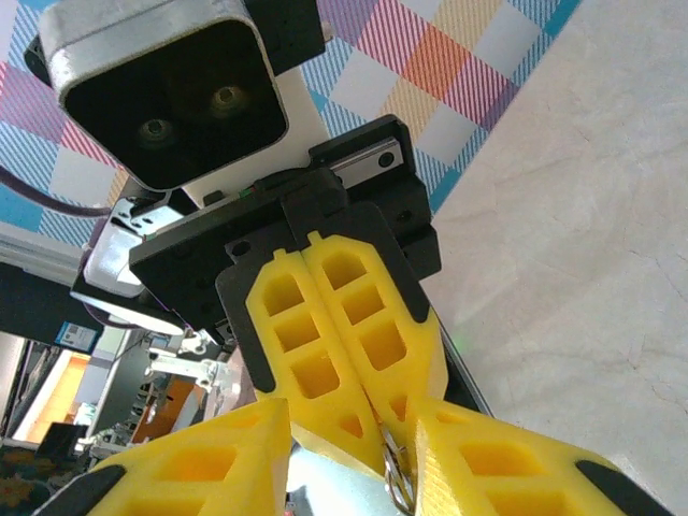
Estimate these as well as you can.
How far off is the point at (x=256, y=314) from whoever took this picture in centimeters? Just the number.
11.3

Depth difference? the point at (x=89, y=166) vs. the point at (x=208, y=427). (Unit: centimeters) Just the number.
60.6

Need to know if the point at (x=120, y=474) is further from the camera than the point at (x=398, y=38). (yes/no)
no

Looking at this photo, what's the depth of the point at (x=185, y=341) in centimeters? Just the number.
109.7

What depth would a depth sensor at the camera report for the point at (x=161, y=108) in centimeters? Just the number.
9.0

